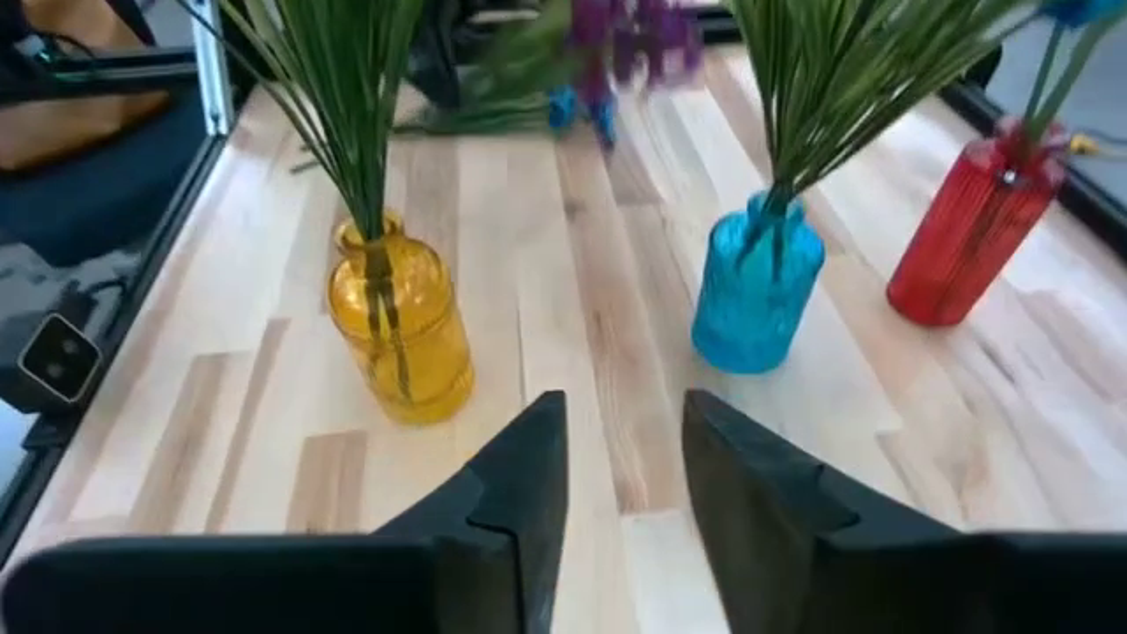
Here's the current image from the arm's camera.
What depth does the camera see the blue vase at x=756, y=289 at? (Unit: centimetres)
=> 31.2 cm
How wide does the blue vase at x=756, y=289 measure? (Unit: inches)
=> 2.4 in
